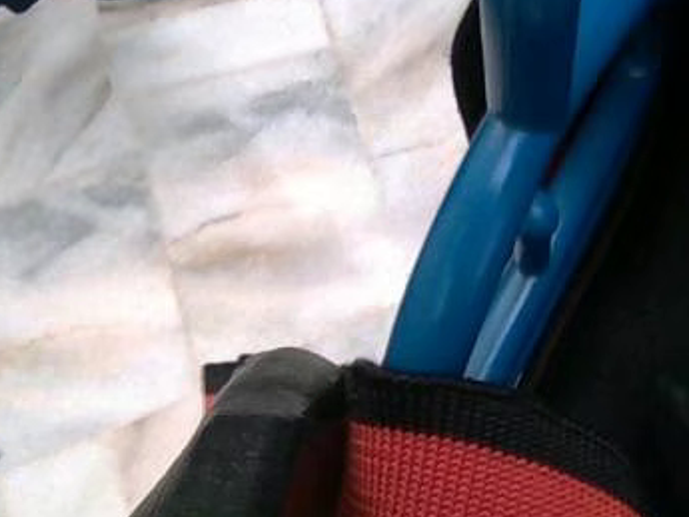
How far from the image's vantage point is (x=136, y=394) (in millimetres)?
957

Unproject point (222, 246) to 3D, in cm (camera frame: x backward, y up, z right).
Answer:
(-100.6, 1.2, -14.3)

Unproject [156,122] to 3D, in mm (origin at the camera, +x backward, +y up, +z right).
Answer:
(-1106, 173, -239)

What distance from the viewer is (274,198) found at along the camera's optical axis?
3.332ft

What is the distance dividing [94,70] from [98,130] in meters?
0.098

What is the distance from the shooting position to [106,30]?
119.3 centimetres

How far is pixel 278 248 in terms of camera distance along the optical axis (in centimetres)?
98.5

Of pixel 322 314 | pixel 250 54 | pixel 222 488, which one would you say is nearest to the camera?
pixel 222 488

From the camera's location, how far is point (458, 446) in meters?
0.075

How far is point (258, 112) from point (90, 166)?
0.230 metres

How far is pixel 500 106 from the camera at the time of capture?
0.269 feet

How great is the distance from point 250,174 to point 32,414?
0.384 metres

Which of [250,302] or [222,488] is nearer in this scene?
[222,488]

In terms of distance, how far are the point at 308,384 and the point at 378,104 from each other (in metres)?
0.973

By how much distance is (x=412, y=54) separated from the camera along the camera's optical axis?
1.053 meters

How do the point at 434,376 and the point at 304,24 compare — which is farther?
the point at 304,24

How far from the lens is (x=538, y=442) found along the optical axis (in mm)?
75
